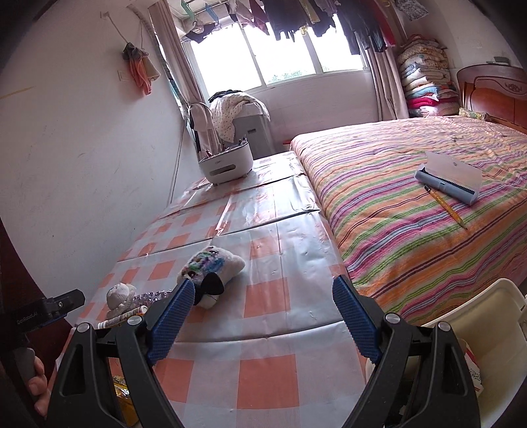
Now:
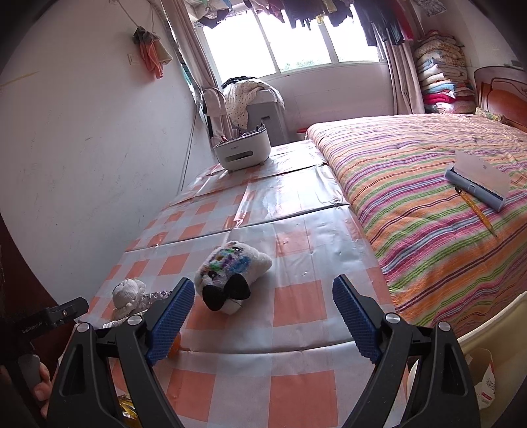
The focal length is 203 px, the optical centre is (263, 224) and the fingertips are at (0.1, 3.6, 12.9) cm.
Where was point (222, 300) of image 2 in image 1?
[199, 295]
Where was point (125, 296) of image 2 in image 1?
[118, 298]
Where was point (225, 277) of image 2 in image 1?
[202, 276]
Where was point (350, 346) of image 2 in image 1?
[310, 333]
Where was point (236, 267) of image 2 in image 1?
[212, 267]
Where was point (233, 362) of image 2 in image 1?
[208, 349]
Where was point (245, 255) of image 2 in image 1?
[220, 257]
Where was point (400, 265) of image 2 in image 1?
[365, 262]
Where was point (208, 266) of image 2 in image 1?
[188, 267]
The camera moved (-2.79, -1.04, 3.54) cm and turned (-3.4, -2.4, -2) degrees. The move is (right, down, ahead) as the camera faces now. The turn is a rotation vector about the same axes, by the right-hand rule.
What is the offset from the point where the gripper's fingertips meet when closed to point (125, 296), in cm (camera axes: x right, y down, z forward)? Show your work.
Match in image 1: (118, 298)
Lens distortion: too large to triangulate
Depth: about 24.9 cm
Right of the camera: about -21.6 cm
Down from the camera: about 11.4 cm
Offset = (right, down, depth) - fingertips = (-21.6, 11.4, 24.9) - (0.1, 3.6, 12.9) = (-21.7, 7.8, 12.0) cm
Between the fingers? no
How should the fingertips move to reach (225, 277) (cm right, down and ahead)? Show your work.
Match in image 1: (202, 276)
Lens distortion: small
With the camera's turn undone = (202, 276) rotated by (3.4, 2.4, 2) degrees = (210, 261)
Shift in y = 261 - 277 = -16 px
Pixels from centre = 261 - 224 = 37 px
Depth = (focal length * move down - pixels from centre * move ahead) / shift = (203 * (-1.04) - 37 * 3.54) / (-16) = (-211.12 - 130.98) / (-16) = -342.1 / (-16) = 21.4 cm
Right of the camera: about -4.1 cm
Down from the camera: about 5.9 cm
Offset = (right, down, depth) - fingertips = (-4.1, 5.9, 21.4) - (0.1, 3.6, 12.9) = (-4.2, 2.3, 8.5) cm
Between the fingers? no
